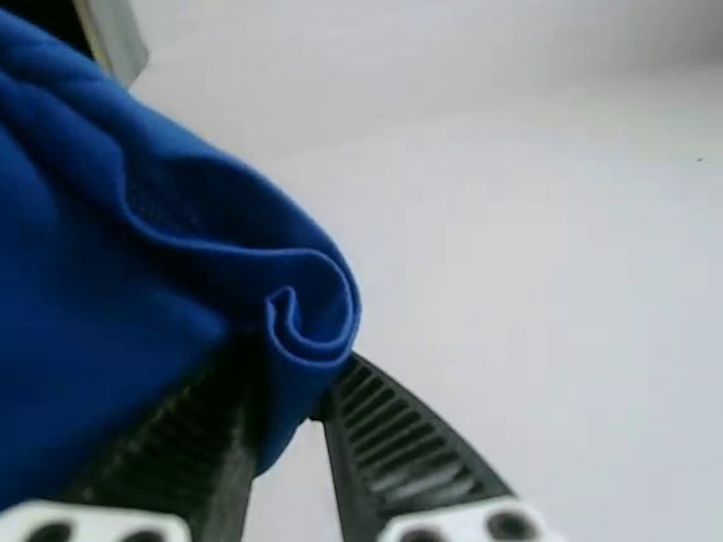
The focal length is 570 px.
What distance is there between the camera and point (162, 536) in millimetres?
73

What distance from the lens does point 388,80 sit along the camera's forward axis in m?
1.295

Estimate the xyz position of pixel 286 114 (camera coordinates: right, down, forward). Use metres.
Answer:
(-0.175, -0.366, 1.334)

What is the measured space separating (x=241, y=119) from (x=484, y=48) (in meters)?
0.577

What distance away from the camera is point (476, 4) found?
1.241 meters

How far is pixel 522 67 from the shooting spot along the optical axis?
50.28 inches

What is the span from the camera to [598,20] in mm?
1247

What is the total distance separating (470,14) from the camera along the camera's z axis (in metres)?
1.247

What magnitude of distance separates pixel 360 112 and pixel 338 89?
0.072 m

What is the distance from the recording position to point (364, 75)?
1.296 m

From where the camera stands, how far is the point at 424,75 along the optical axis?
4.223 ft

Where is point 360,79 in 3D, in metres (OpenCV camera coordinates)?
(-0.003, -0.435, 1.298)

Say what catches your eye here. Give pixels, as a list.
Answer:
- blue shirt [93, 265]
